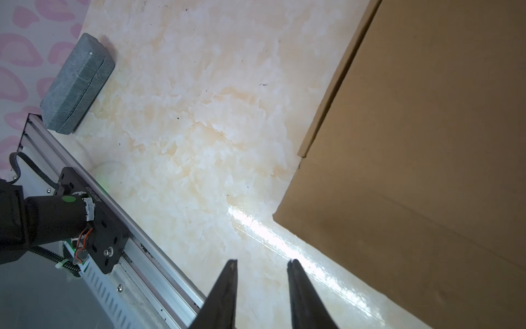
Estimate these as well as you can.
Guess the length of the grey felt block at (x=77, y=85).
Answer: At full length, the grey felt block at (x=77, y=85) measures close to 16.3 cm.
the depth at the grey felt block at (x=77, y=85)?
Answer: The range from the camera to the grey felt block at (x=77, y=85) is 29.7 cm.
